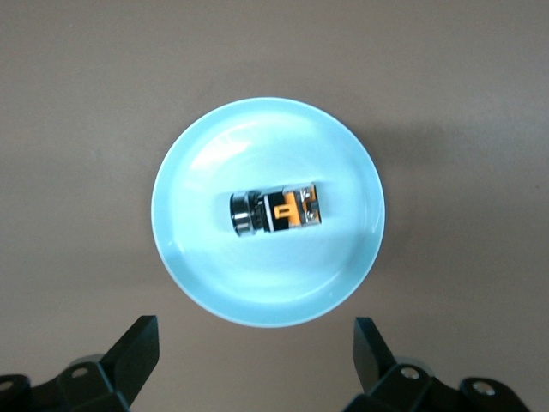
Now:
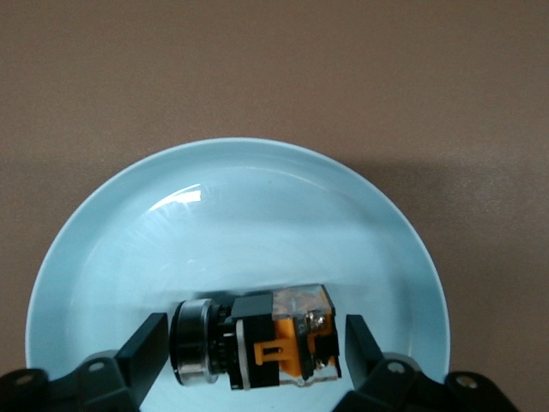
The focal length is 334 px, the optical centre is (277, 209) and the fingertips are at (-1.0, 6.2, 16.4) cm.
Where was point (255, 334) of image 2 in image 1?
[274, 202]
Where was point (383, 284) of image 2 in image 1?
[349, 181]
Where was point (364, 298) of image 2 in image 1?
[337, 188]
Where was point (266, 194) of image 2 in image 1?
[279, 131]
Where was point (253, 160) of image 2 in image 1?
[271, 111]
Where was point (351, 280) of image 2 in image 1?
[329, 178]
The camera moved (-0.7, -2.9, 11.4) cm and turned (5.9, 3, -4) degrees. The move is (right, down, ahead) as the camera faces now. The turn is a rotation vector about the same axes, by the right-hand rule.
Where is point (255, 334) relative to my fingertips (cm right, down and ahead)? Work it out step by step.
Match in image 1: (274, 202)
Lens distortion: small
Without the rotation = (274, 202) rotated by (-5.9, -3, 4) degrees = (256, 236)
Disparity in y = 236 − 334 = -98 px
Pixels from centre = 236 − 209 = 27 px
Depth = (focal length × move down − pixels from centre × move ahead) / disparity = (334 × (-2.9) − 27 × 11.4) / (-98) = (-968.6 − 307.8) / (-98) = -1276.4 / (-98) = 13.0 cm
Right of the camera = (x − centre x) × depth / focal length = (255 − 277) × 13.0 / 334 = -0.9 cm
Down from the camera = (y − centre y) × depth / focal length = (334 − 209) × 13.0 / 334 = 4.9 cm
Offset = (right, down, depth) − fingertips = (-0.9, 4.9, 13.0) − (-1.0, 6.2, 16.4) = (0.1, -1.3, -3.4) cm
Between the fingers? maybe
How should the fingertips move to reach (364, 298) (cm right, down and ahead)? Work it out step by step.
Match in image 1: (337, 188)
Lens distortion: small
Without the rotation = (337, 188) rotated by (-5.9, -3, 4) degrees = (319, 226)
Disparity in y = 226 − 298 = -72 px
Pixels from centre = 226 − 209 = 17 px
Depth = (focal length × move down − pixels from centre × move ahead) / disparity = (334 × (-2.9) − 17 × 11.4) / (-72) = (-968.6 − 193.8) / (-72) = -1162.4 / (-72) = 16.1 cm
Right of the camera = (x − centre x) × depth / focal length = (364 − 277) × 16.1 / 334 = 4.2 cm
Down from the camera = (y − centre y) × depth / focal length = (298 − 209) × 16.1 / 334 = 4.3 cm
Offset = (right, down, depth) − fingertips = (4.2, 4.3, 16.1) − (-1.0, 6.2, 16.4) = (5.2, -1.9, -0.3) cm
Between the fingers? no
